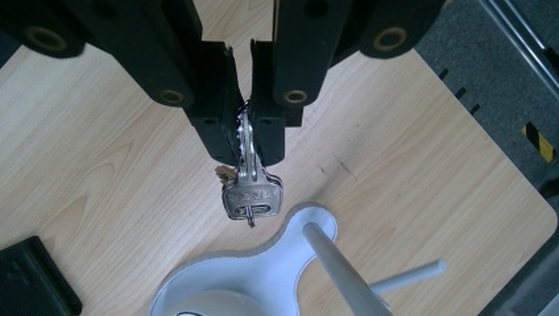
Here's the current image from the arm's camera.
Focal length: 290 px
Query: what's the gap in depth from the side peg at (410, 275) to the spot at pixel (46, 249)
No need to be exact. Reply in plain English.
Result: The spot at pixel (46, 249) is farther by 12 centimeters.
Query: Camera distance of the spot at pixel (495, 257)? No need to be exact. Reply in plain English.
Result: Around 37 centimeters.
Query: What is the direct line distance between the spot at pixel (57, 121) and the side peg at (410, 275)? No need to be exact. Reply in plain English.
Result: The distance is about 33 centimeters.
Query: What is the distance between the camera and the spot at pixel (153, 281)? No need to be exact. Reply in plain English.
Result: That's 31 centimeters.
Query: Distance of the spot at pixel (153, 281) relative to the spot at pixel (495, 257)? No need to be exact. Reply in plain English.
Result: Somewhere around 42 centimeters.
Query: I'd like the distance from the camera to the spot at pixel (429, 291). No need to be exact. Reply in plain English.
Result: That's 36 centimeters.
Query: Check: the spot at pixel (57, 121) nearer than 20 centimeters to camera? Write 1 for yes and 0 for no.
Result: 0
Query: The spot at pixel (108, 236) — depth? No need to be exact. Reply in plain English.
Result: It's about 30 centimeters away.
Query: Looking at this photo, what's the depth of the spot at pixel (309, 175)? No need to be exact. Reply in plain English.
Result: It's roughly 32 centimeters from the lens.
